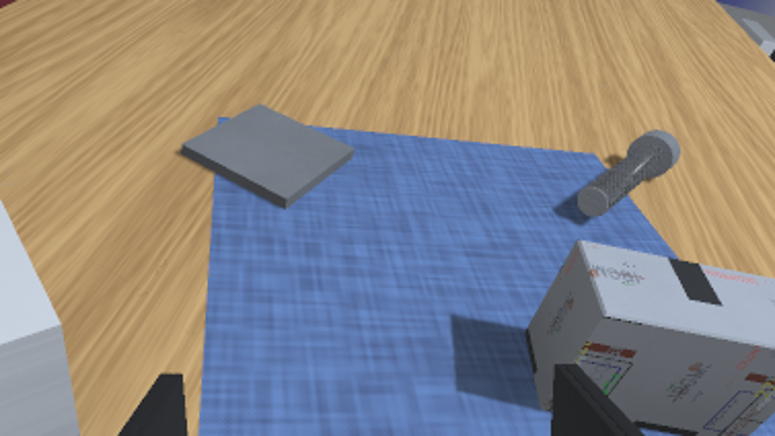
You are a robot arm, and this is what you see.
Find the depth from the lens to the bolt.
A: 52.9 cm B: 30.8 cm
B: 30.8 cm
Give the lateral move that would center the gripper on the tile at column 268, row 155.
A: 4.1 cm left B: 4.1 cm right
A: 4.1 cm left
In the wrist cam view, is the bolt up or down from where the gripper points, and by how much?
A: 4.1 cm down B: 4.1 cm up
B: 4.1 cm up
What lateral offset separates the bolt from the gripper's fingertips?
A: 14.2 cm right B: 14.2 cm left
A: 14.2 cm right
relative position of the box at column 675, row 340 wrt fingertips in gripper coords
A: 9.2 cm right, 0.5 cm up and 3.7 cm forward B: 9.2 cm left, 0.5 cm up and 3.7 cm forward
A: 9.2 cm right, 0.5 cm up and 3.7 cm forward
